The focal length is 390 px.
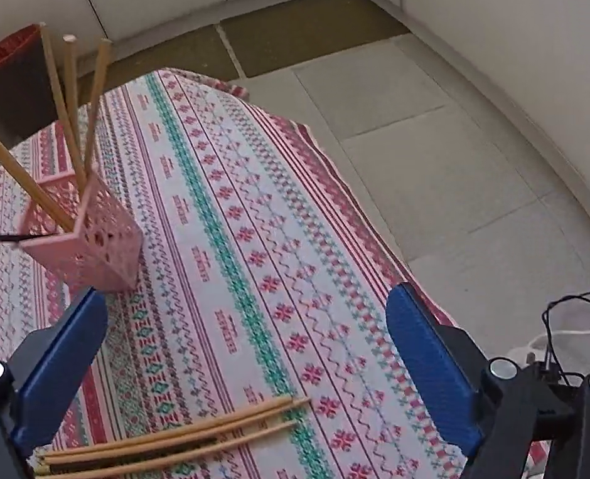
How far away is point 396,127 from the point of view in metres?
0.759

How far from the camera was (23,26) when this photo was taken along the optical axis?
0.839m

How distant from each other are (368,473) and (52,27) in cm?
131.2

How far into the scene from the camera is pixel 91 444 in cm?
26.2

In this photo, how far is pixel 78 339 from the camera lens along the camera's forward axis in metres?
0.086

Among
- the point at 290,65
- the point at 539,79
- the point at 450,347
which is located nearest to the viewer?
the point at 450,347

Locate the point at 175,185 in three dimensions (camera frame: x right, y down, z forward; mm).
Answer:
(-129, -57, 403)

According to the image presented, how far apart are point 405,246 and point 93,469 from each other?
535 millimetres

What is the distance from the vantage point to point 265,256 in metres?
0.341

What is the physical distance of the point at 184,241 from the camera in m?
0.362

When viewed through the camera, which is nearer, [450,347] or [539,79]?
[450,347]

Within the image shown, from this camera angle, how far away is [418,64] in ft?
2.839

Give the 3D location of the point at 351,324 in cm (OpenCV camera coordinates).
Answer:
(4.5, 6.7, 29.7)

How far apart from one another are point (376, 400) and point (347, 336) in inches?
2.19

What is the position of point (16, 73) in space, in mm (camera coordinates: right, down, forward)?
(-708, -408, 730)

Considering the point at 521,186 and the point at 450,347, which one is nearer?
the point at 450,347

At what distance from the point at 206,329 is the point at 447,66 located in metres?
0.866

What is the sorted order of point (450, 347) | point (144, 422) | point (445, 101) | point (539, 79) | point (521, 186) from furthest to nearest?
point (445, 101), point (521, 186), point (539, 79), point (144, 422), point (450, 347)

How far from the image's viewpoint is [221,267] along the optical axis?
13.47 inches

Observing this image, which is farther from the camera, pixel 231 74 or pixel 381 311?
pixel 231 74

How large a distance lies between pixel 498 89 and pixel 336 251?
63.0 centimetres

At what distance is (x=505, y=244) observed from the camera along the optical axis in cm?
58.7

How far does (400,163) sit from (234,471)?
1.986 ft
